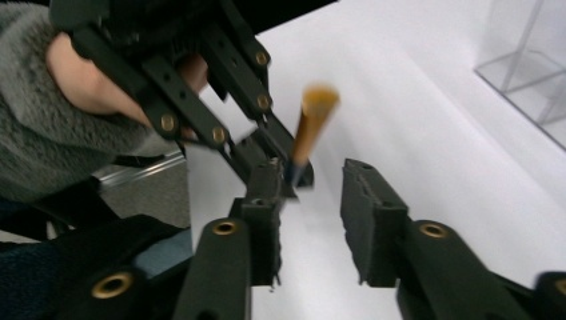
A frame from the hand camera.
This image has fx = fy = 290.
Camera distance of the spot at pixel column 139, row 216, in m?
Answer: 0.418 m
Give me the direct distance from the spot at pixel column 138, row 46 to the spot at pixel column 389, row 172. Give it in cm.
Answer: 20.2 cm
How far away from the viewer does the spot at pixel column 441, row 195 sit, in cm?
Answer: 22.1 cm
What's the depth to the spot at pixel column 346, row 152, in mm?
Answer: 269 mm
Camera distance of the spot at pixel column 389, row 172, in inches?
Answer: 9.6 in
